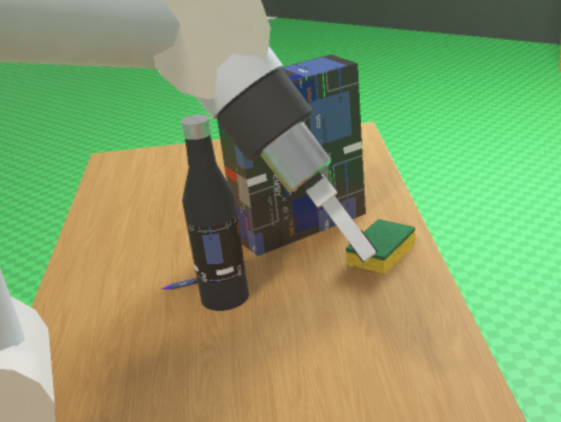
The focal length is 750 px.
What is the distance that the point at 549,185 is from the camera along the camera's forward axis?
8.351ft

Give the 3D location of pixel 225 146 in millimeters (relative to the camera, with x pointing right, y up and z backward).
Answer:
(-71, 83, -995)

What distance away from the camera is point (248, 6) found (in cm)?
60.7

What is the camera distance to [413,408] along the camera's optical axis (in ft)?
2.36

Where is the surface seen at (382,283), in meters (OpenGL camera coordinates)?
(0.126, -0.090, -0.927)

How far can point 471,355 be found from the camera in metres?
0.78

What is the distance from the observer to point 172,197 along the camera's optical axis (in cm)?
122.2

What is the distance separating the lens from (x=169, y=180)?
1284 millimetres

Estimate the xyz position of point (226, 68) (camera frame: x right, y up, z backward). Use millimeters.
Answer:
(-42, 114, -619)

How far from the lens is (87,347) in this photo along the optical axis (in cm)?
87.3

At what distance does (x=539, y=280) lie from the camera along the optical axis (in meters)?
2.03

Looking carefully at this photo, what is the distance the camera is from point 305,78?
3.172 feet
